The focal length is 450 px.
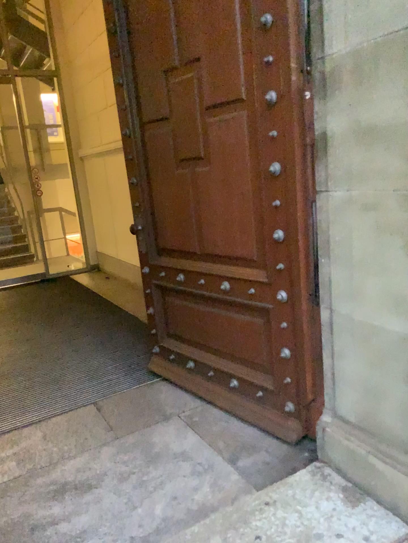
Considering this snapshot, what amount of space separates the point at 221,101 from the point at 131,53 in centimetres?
82

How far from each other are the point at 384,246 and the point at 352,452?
91 centimetres

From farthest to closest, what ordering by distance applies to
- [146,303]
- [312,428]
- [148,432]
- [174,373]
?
[146,303]
[174,373]
[148,432]
[312,428]

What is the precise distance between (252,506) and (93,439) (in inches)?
39.9

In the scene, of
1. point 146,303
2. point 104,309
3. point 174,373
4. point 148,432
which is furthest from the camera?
point 104,309

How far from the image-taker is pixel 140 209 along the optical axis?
119 inches

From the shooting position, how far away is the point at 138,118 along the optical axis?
2.80m

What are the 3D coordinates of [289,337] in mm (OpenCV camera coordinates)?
(419, 350, 2203)

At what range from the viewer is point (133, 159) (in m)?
2.95

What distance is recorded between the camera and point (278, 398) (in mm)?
2379

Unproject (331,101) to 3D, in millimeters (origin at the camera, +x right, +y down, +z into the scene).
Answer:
(493, -630, 1735)

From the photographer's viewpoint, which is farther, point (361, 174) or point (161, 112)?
point (161, 112)

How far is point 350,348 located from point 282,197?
73cm

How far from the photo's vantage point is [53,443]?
96.9 inches

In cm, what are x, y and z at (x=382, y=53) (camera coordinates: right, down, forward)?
(59, -70, 150)

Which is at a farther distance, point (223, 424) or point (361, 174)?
point (223, 424)

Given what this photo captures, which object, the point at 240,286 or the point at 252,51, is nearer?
the point at 252,51

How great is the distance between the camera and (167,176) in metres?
2.71

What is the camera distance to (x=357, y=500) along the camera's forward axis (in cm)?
183

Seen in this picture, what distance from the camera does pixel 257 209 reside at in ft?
7.15

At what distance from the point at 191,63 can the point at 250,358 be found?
5.22 ft

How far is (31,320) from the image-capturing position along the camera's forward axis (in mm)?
4570

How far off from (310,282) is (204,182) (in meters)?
0.83
